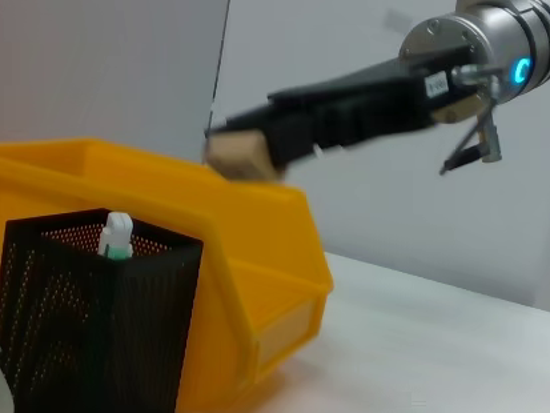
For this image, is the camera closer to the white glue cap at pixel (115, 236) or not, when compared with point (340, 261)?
yes
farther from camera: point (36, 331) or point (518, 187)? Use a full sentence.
Of the pair point (36, 331) and point (518, 187), the one farther out is point (518, 187).
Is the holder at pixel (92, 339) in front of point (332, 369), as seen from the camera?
yes
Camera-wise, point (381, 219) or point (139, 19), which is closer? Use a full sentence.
Point (381, 219) and point (139, 19) differ in depth, and the closer of them is point (139, 19).
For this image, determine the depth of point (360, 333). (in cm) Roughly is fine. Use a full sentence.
In camera coordinates, point (360, 333) has a depth of 66 centimetres.
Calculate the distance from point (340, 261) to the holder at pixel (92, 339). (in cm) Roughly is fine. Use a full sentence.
The Euclidean distance from point (340, 261) to the holder at pixel (92, 339) measures 52 centimetres.
